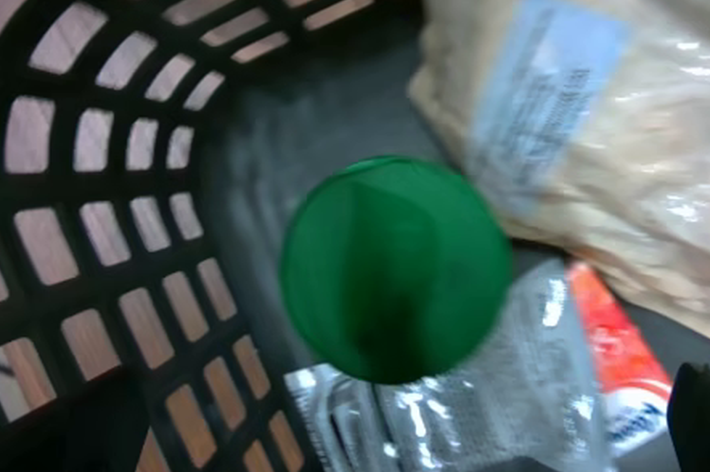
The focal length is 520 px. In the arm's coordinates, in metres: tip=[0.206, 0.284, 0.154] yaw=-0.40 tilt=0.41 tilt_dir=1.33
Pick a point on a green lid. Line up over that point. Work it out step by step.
Green lid: at (397, 273)
Spot straight below the gripper: (419, 318)
Error right in the image ≈ -0.006 m
Error up in the image ≈ 0.013 m
Image right, in the arm's axes = (cos(yaw), sin(yaw)) = (cos(-0.40), sin(-0.40)) = (0.921, -0.389)
Image up, in the arm's axes = (-sin(yaw), cos(yaw)) = (0.389, 0.921)
Move = error right × image right + error up × image up = -0.006 × (0.921, -0.389) + 0.013 × (0.389, 0.921) = (0.000, 0.014) m
Target = tip + move = (0.206, 0.284) + (0.000, 0.014) = (0.206, 0.298) m
Length of the move = √(0.000² + 0.014²) = 0.014 m
Already lined up (within 0.02 m)? 0.014 < 0.02, so yes
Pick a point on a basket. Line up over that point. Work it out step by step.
Basket: at (93, 31)
Spot straight below the gripper: (419, 318)
Error right in the image ≈ -0.090 m
Error up in the image ≈ 0.078 m
Image right, in the arm's axes = (cos(yaw), sin(yaw)) = (cos(-0.40), sin(-0.40)) = (0.921, -0.389)
Image up, in the arm's axes = (-sin(yaw), cos(yaw)) = (0.389, 0.921)
Move = error right × image right + error up × image up = -0.090 × (0.921, -0.389) + 0.078 × (0.389, 0.921) = (-0.053, 0.107) m
Target = tip + move = (0.206, 0.284) + (-0.053, 0.107) = (0.153, 0.391) m
Length of the move = √((-0.053)² + 0.107²) = 0.119 m
Already lined up (within 0.02 m)? 0.119 ≥ 0.02, so no
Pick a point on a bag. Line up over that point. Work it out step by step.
Bag: at (669, 85)
Spot straight below the gripper: (419, 318)
Error right in the image ≈ 0.070 m
Error up in the image ≈ 0.068 m
Image right, in the arm's axes = (cos(yaw), sin(yaw)) = (cos(-0.40), sin(-0.40)) = (0.921, -0.389)
Image up, in the arm's axes = (-sin(yaw), cos(yaw)) = (0.389, 0.921)
Move = error right × image right + error up × image up = 0.070 × (0.921, -0.389) + 0.068 × (0.389, 0.921) = (0.091, 0.035) m
Target = tip + move = (0.206, 0.284) + (0.091, 0.035) = (0.297, 0.319) m
Length of the move = √(0.091² + 0.035²) = 0.097 m
Already lined up (within 0.02 m)? 0.097 ≥ 0.02, so no
